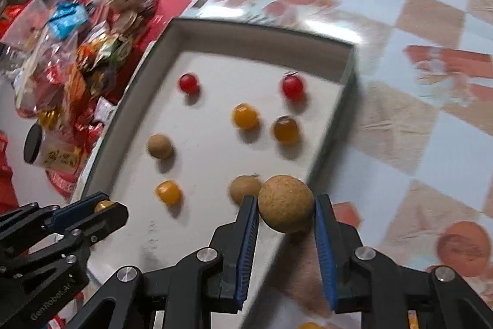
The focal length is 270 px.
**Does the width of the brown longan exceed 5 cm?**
no

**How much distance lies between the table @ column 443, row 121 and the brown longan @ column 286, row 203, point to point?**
about 15.6 cm

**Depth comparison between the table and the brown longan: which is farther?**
the table

